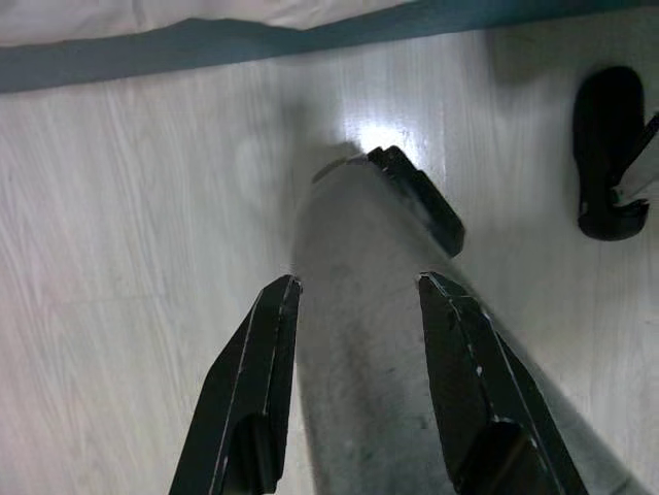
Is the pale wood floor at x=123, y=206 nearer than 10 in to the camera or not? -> nope
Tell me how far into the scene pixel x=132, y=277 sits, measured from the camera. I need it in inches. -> around 24.2 in
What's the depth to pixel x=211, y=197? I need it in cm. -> around 57.7 cm
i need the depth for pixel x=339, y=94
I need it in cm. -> around 53.5 cm
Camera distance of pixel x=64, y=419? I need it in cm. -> around 68.2 cm
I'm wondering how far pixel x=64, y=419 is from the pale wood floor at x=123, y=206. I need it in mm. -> around 379 mm
